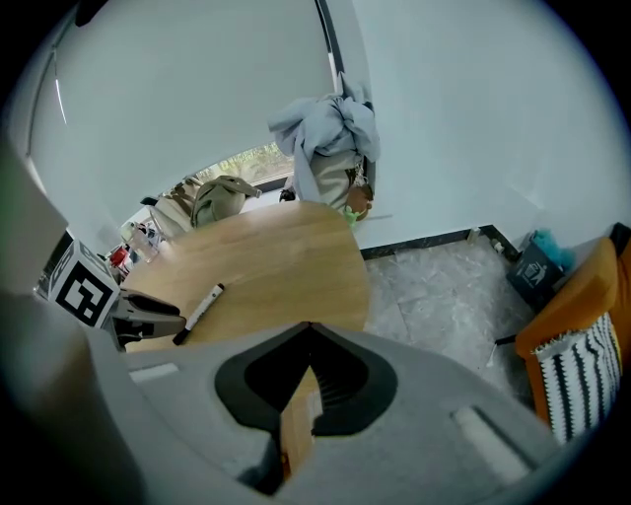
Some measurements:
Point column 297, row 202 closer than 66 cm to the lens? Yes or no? yes
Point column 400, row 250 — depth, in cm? 74.0
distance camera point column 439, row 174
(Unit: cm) 44.8
